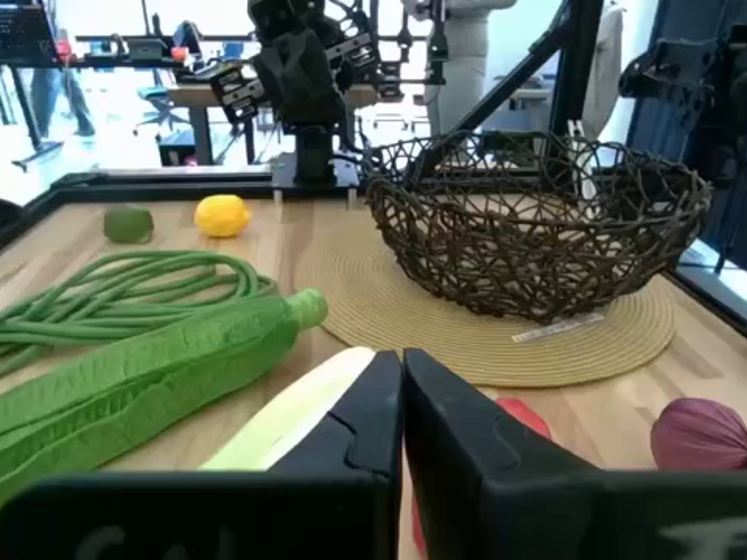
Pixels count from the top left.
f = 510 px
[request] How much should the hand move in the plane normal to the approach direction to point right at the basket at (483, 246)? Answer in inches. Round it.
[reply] 4in to the right and 2in down
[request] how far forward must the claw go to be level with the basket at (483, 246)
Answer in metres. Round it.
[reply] 0.29m
